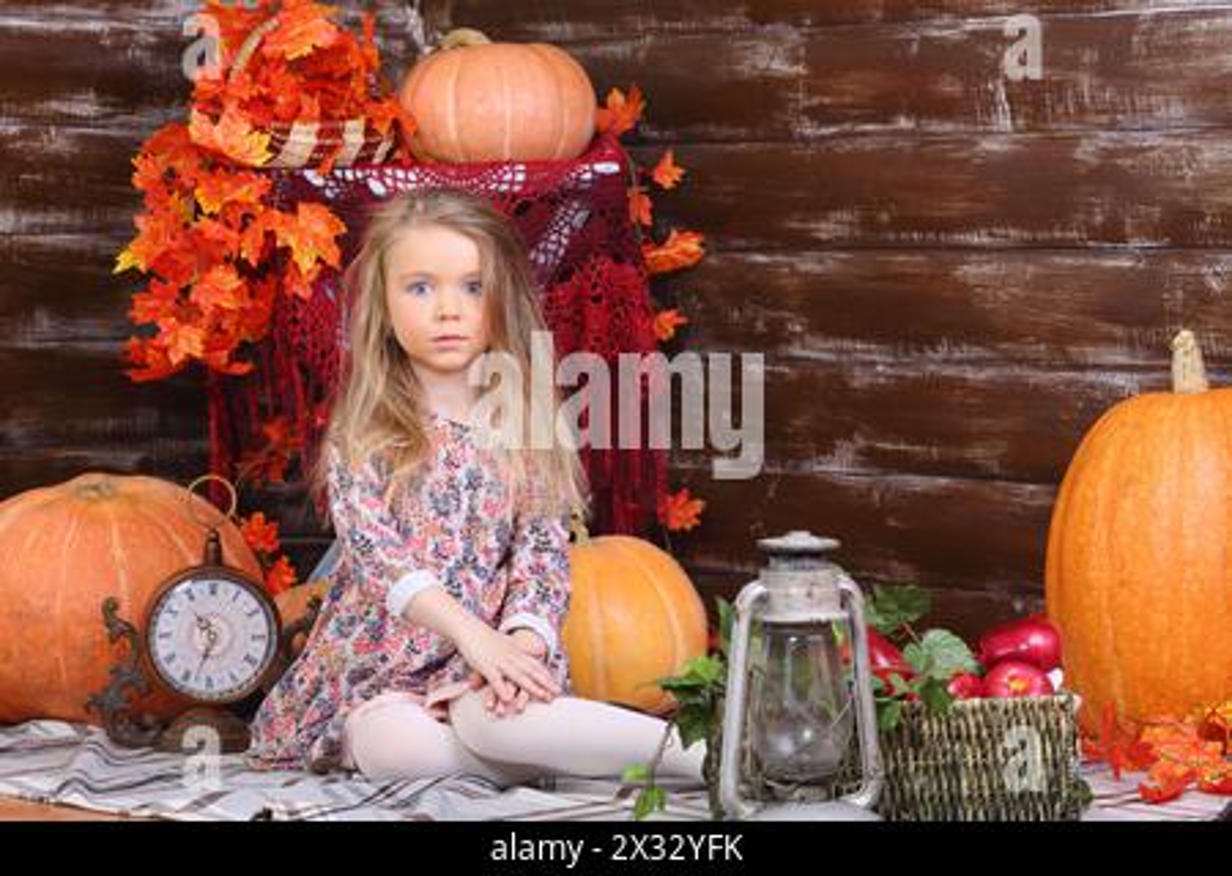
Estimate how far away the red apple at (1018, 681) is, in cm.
319.5
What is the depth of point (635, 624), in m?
4.133
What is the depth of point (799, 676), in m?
2.850
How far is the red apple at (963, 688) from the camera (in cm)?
318.0
